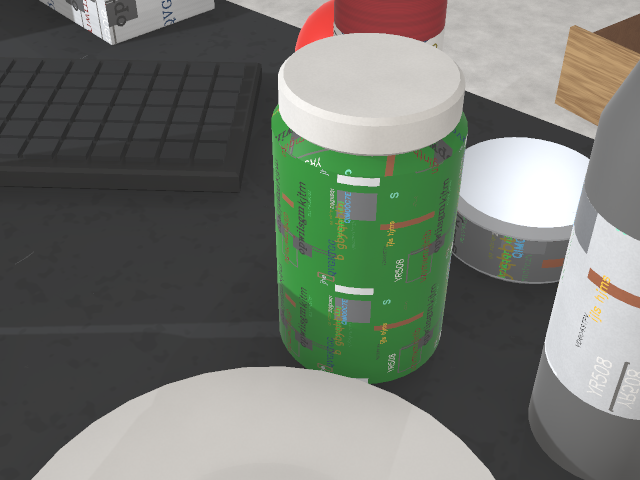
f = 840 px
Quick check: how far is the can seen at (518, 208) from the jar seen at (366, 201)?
about 131 millimetres

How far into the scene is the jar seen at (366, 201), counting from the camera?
about 291 millimetres

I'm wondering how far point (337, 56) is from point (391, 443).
about 147 millimetres

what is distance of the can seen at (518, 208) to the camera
about 397 millimetres

